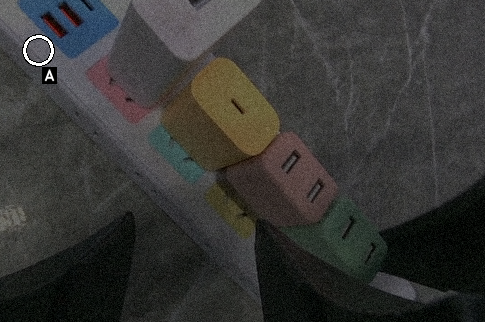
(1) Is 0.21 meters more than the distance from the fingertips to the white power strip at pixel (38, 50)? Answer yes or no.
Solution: Yes
